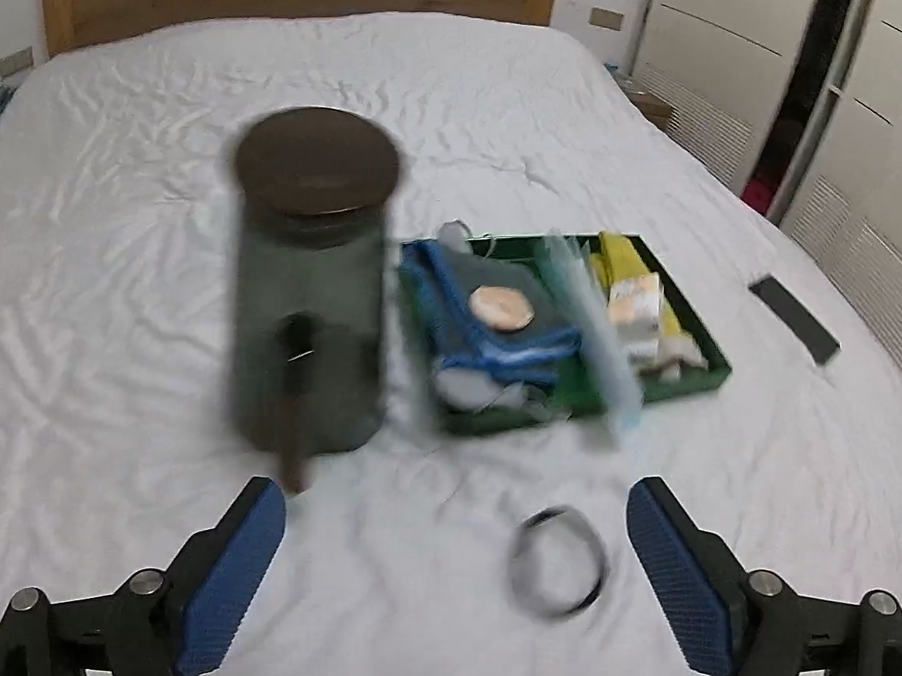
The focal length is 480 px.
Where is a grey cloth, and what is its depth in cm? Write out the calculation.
Position in the image: (533, 282)
Endpoints: (416, 299), (579, 342)
Size in pixels = sqrt((579 - 416)^2 + (342 - 299)^2) = 169 px
Real size: about 13.9 cm
Distance from the camera = focal length * real size / size in pixels = 480 * 13.9 / 169 = 39.5 cm
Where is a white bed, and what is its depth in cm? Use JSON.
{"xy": [138, 267], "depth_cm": 44.2}
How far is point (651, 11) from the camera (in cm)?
137.3
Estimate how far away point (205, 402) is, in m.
0.351
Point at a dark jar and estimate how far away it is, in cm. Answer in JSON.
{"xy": [308, 299], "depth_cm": 22.5}
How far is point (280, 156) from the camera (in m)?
0.195
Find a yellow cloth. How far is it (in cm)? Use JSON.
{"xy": [618, 252], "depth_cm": 48.0}
